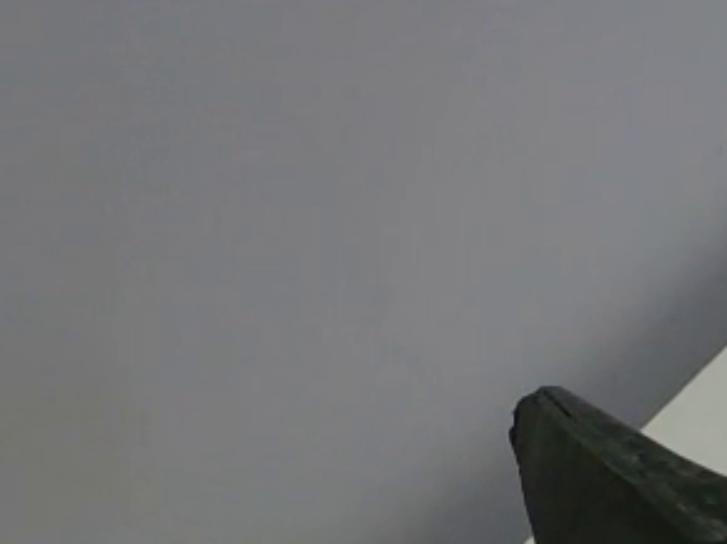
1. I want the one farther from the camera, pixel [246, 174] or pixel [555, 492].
Pixel [246, 174]
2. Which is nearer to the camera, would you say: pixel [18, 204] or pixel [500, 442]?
Pixel [18, 204]
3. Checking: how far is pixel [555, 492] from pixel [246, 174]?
7.3 inches
